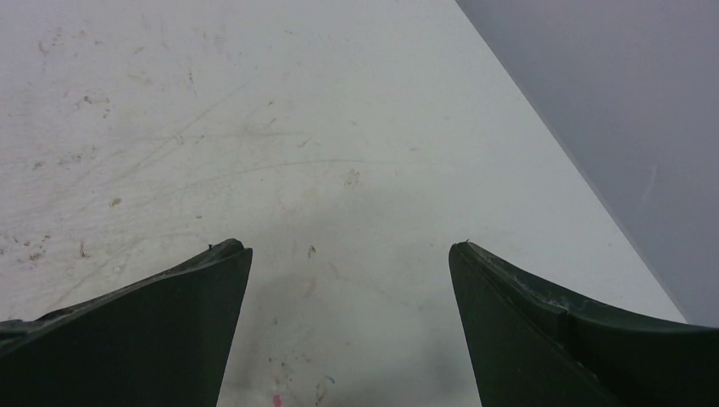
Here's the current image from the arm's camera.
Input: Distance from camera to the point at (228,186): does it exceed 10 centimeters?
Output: yes
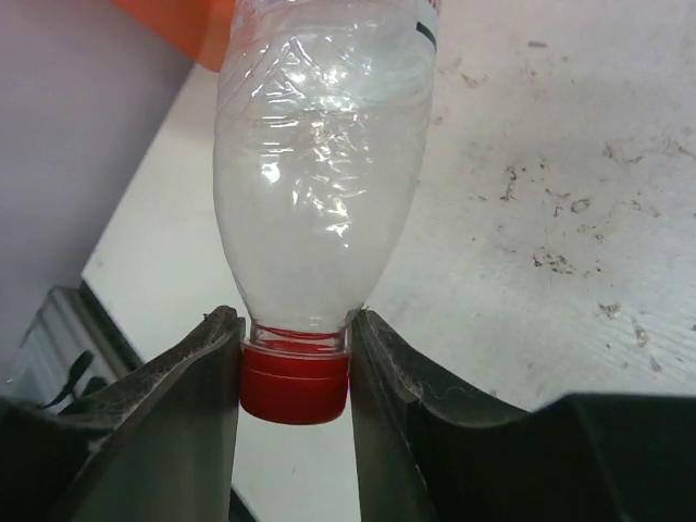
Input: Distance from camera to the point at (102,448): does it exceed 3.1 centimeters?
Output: yes
